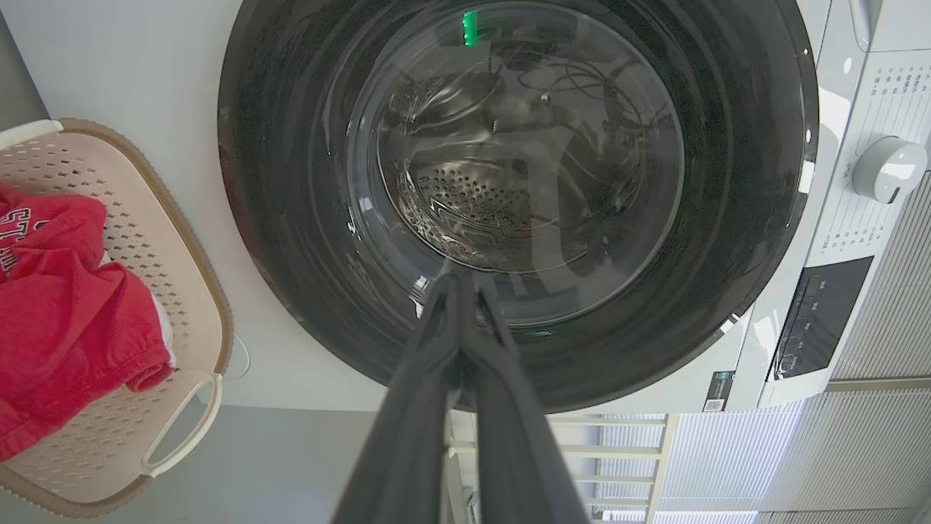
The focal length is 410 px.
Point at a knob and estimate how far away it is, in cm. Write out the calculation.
Pixel: (889, 169)
Edges: (877, 200), (901, 139)
Span in the image = sqrt((901 - 877)^2 + (200 - 139)^2) = 66 px
Physical span: about 5.1 cm
Distance from the camera = focal length * physical span / span in the image = 410 * 5.1 / 66 = 31.7 cm
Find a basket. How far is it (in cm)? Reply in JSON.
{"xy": [90, 468], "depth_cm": 31.9}
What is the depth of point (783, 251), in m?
0.312
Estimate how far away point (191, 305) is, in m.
0.423
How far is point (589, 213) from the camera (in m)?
0.374
